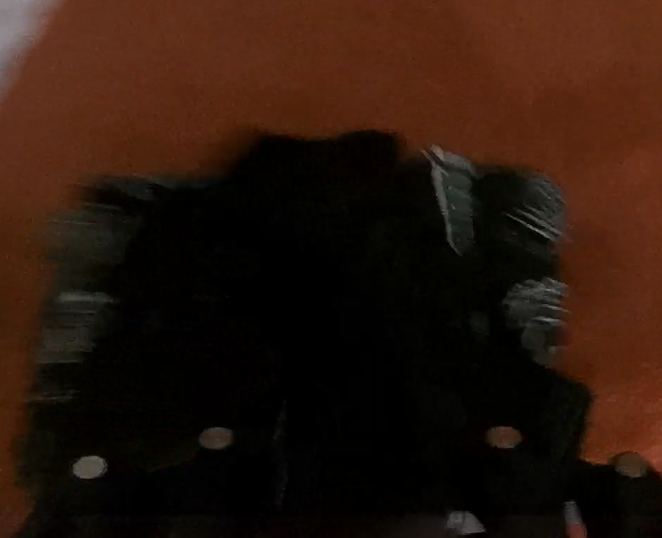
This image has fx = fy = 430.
The range from the camera to the spot at pixel (299,26) is 21.9 cm.
The range from the camera to the spot at pixel (124,4) is 33.1 cm.
Checking the spot at pixel (569,85) against the spot at pixel (618,354), the one with less depth is the spot at pixel (618,354).
Straight-line distance, the spot at pixel (0,97) to the spot at pixel (25,256): 35.9 cm.
From the camera, the spot at pixel (0,97) is more distant than the spot at pixel (25,256) by 15.5 cm.
The depth of the spot at pixel (247,114) is 21.7 cm.
Straight-line distance, the spot at pixel (618,354) to the spot at pixel (124,4): 46.7 cm.
The Euclidean distance from the spot at pixel (569,85) to the spot at pixel (299,26) measures 15.3 cm.
